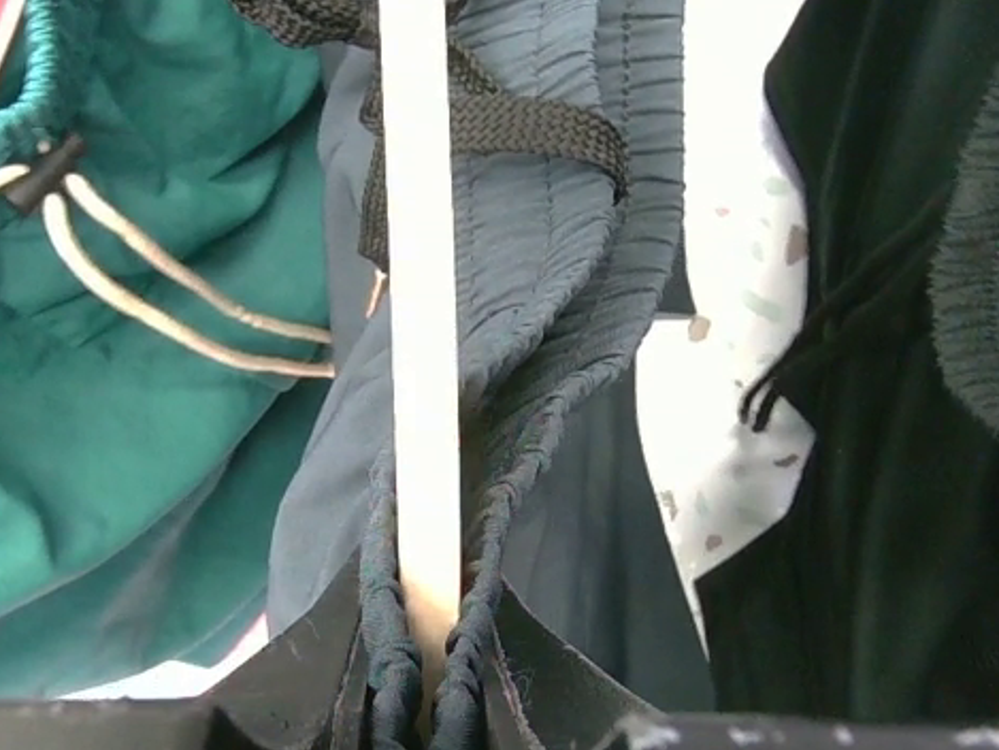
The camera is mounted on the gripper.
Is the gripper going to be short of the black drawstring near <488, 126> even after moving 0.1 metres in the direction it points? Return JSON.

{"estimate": false}

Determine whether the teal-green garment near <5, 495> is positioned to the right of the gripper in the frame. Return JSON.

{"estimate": false}

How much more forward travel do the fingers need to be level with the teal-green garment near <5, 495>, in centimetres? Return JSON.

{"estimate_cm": 6.0}

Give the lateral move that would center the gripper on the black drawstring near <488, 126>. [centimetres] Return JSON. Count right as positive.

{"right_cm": 1.1}

